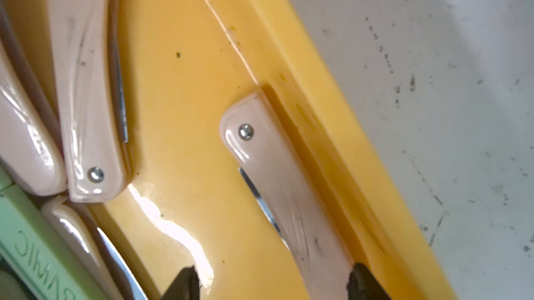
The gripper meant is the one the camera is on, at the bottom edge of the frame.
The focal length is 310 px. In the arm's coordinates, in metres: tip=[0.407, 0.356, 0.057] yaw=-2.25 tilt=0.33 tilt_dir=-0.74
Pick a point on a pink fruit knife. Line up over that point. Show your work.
Pink fruit knife: pixel (285, 201)
Where the gripper would land: (269, 230)
Offset right in the image: about 0.007 m
Offset up in the image: about 0.016 m
Image right, in the arm's axes = (cos(yaw), sin(yaw)) = (cos(-2.25), sin(-2.25)) = (-0.628, -0.778)
Image up, in the arm's axes = (-sin(yaw), cos(yaw)) = (0.778, -0.628)
Move = offset right * image right + offset up * image up = 0.007 * (-0.628, -0.778) + 0.016 * (0.778, -0.628) = (0.008, -0.015) m
Target = tip + move = (0.407, 0.356) + (0.008, -0.015) = (0.415, 0.341) m
Length of the move = sqrt(0.008^2 + (-0.015)^2) = 0.017 m
Lined up already (within 0.02 m)? 0.017 < 0.02, so yes
